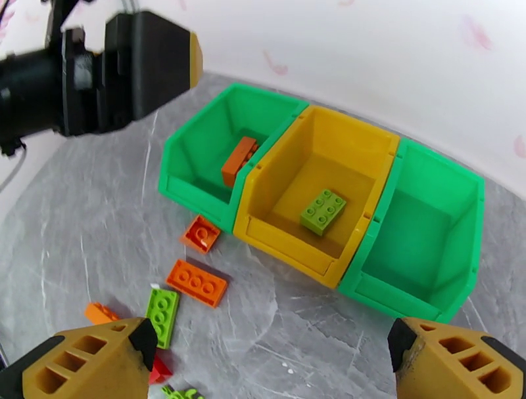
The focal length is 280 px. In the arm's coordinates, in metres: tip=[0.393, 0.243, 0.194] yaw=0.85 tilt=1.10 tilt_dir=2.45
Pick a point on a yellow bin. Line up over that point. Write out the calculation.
Yellow bin: at (329, 150)
Where the gripper would land: (281, 359)
Offset right in the picture ≈ 0.070 m
Offset up in the picture ≈ 0.254 m
Picture right, in the arm's axes = (cos(yaw), sin(yaw)) = (cos(0.85), sin(0.85)) = (0.660, 0.751)
Picture up, in the arm's axes = (-sin(yaw), cos(yaw)) = (-0.751, 0.660)
Move = offset right × picture right + offset up × picture up = 0.070 × (0.660, 0.751) + 0.254 × (-0.751, 0.660) = (-0.145, 0.220) m
Goal = tip + move = (0.393, 0.243) + (-0.145, 0.220) = (0.248, 0.463) m
Distance to move = √((-0.145)² + 0.220²) = 0.263 m
Lined up already (within 0.02 m)? 0.263 ≥ 0.02, so no
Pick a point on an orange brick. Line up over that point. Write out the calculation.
Orange brick: at (205, 287)
Where the gripper would land: (281, 359)
Offset right in the picture ≈ -0.080 m
Offset up in the picture ≈ 0.076 m
Picture right, in the arm's axes = (cos(yaw), sin(yaw)) = (cos(0.85), sin(0.85)) = (0.660, 0.751)
Picture up, in the arm's axes = (-sin(yaw), cos(yaw)) = (-0.751, 0.660)
Move = offset right × picture right + offset up × picture up = -0.080 × (0.660, 0.751) + 0.076 × (-0.751, 0.660) = (-0.110, -0.010) m
Goal = tip + move = (0.393, 0.243) + (-0.110, -0.010) = (0.283, 0.233) m
Distance to move = √((-0.110)² + (-0.010)²) = 0.110 m
Lined up already (within 0.02 m)? 0.110 ≥ 0.02, so no
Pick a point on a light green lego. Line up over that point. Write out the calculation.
Light green lego: at (325, 208)
Where the gripper would land: (281, 359)
Offset right in the picture ≈ 0.051 m
Offset up in the picture ≈ 0.157 m
Picture right, in the arm's axes = (cos(yaw), sin(yaw)) = (cos(0.85), sin(0.85)) = (0.660, 0.751)
Picture up, in the arm's axes = (-sin(yaw), cos(yaw)) = (-0.751, 0.660)
Move = offset right × picture right + offset up × picture up = 0.051 × (0.660, 0.751) + 0.157 × (-0.751, 0.660) = (-0.084, 0.142) m
Goal = tip + move = (0.393, 0.243) + (-0.084, 0.142) = (0.309, 0.385) m
Distance to move = √((-0.084)² + 0.142²) = 0.165 m
Lined up already (within 0.02 m)? 0.165 ≥ 0.02, so no
